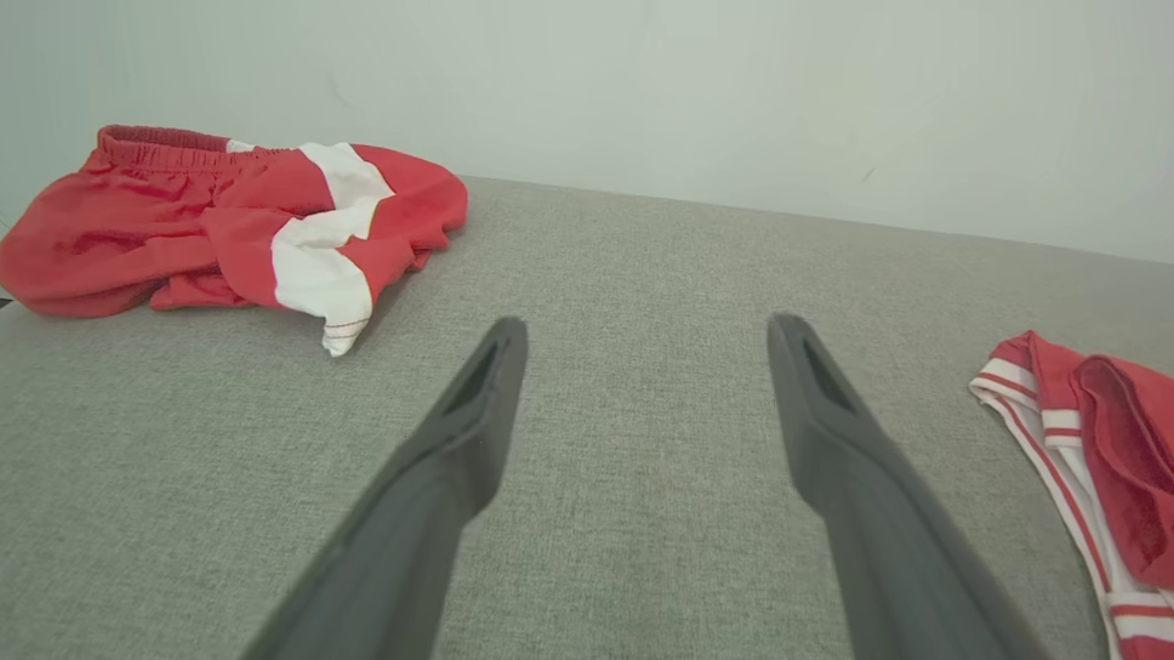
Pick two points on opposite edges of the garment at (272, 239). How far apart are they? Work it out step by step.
Physical size ≈ 21.1 cm
Endpoints: (32, 204), (425, 262)
Apparent size = √((425 - 32)² + (262 - 204)²) = 397 px
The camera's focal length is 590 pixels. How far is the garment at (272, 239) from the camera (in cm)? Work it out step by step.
Distance = focal length · physical size / apparent size = 590 · 21.1 / 397 = 31.4 cm
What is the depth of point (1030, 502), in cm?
24.3
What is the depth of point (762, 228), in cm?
45.0
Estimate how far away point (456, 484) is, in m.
0.080
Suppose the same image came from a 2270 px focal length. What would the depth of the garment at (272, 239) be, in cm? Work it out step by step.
Distance = focal length · physical size / apparent size = 2270 · 21.1 / 397 = 120.6 cm
